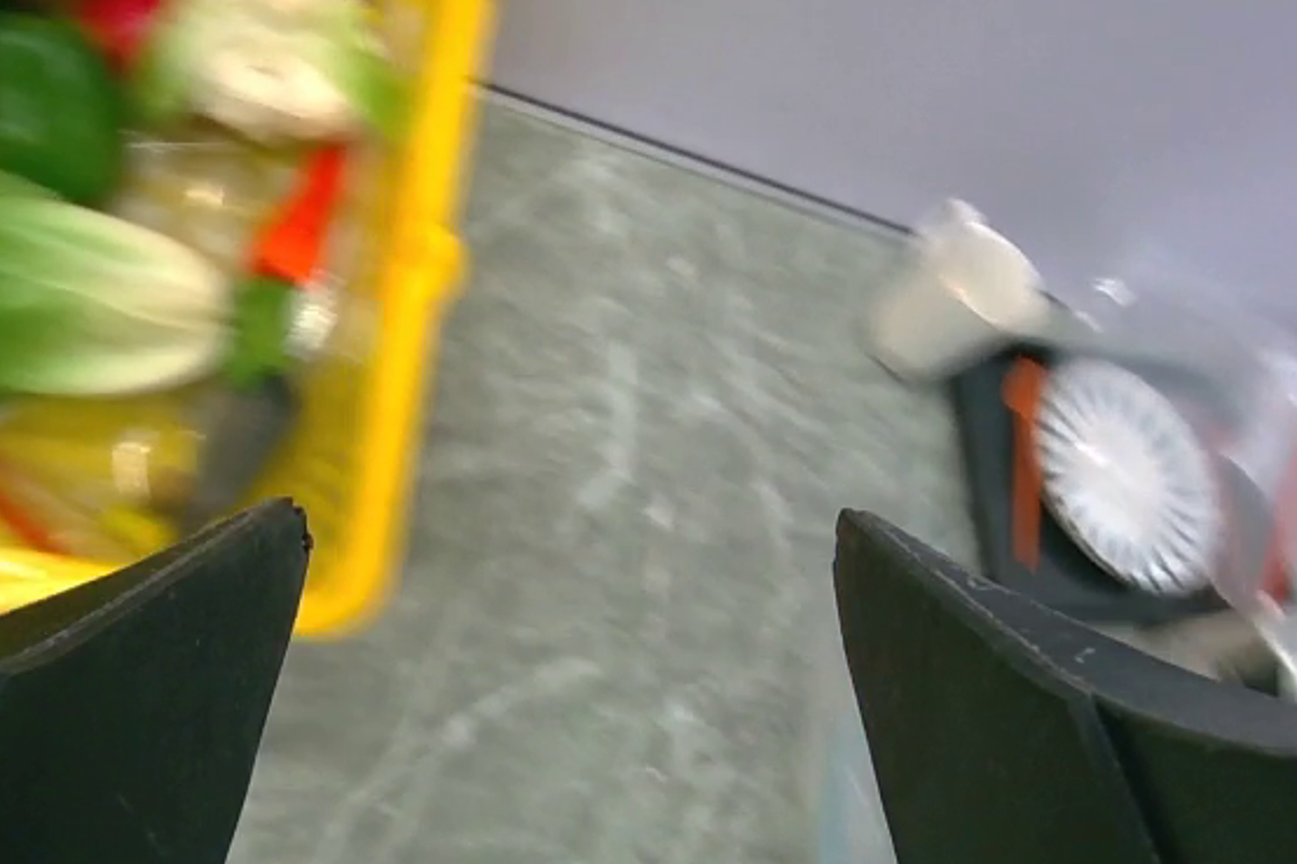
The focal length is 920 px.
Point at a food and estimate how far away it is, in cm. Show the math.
Position in the image: (24, 249)
Endpoints: (43, 393), (47, 190)
Size in pixels = √((47 - 43)² + (393 - 190)²) = 203 px
True size ≈ 10.1 cm
Depth = focal length × true size / size in pixels = 920 × 10.1 / 203 = 45.8 cm
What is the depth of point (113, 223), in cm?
44.2
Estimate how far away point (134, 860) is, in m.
0.10
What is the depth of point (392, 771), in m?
0.50
